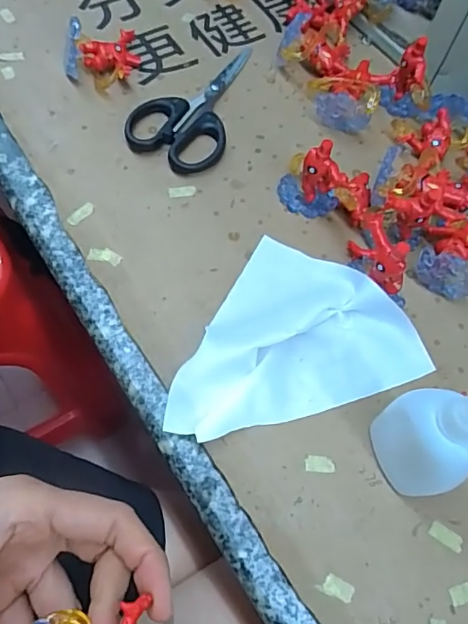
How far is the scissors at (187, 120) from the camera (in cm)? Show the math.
Opposite edges: (125, 122), (250, 56)
Actual size across the view: about 9.8 cm
Size in the image = sqrt((250 - 125)^2 + (122 - 56)^2) = 141 px
Focal length: about 510 px
Depth = focal length * actual size / size in the image = 510 * 9.8 / 141 = 35.4 cm
